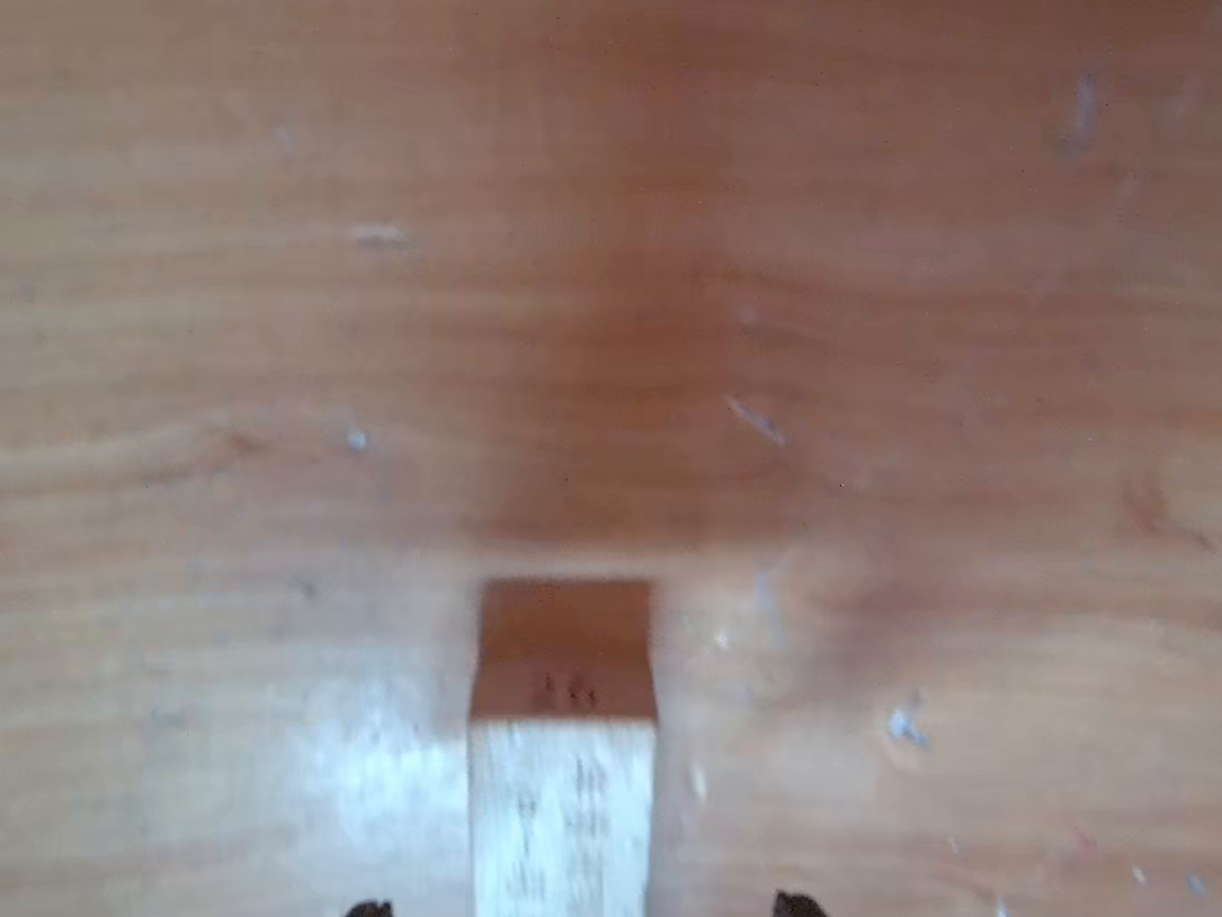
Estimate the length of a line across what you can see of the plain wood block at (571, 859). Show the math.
True span ≈ 2.4 cm
Edges: (471, 858), (650, 860)
Apparent span = √((650 − 471)² + (860 − 858)²) = 179 px
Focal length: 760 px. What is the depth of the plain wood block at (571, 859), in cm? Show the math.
Distance from the camera = focal length × true span / apparent span = 760 × 2.4 / 179 = 10.2 cm
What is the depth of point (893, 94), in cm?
8.4
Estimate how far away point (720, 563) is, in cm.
10.3
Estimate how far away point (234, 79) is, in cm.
8.4
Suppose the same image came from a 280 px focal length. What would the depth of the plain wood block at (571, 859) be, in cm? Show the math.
Distance from the camera = focal length × true span / apparent span = 280 × 2.4 / 179 = 3.8 cm
